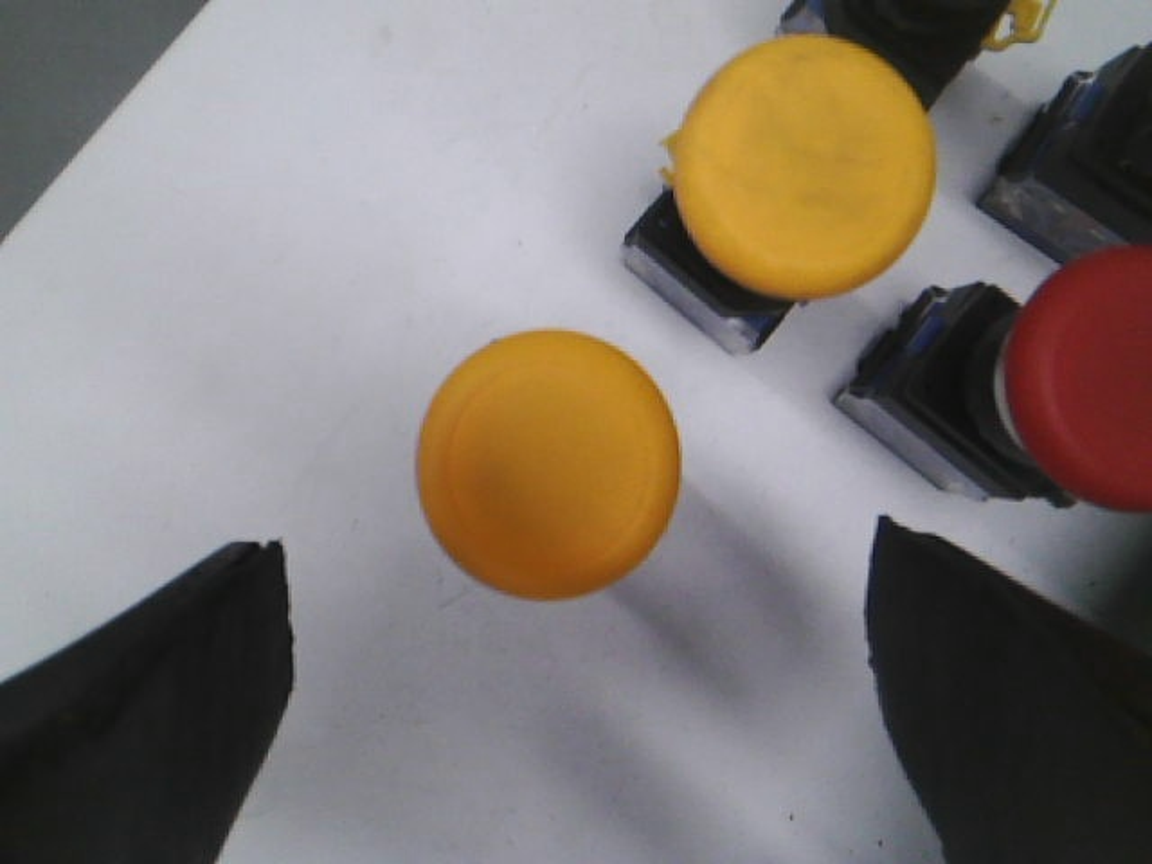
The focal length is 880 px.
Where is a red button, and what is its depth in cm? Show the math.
Position in the image: (1077, 355)
Opposite edges: (1078, 260), (1078, 495)
Size in pixels = 495 - 260 = 235 px
True size ≈ 3.5 cm
Depth = focal length · true size / size in pixels = 880 · 3.5 / 235 = 13.1 cm
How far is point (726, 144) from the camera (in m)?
0.13
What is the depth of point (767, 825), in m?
0.20
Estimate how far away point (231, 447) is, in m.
0.20
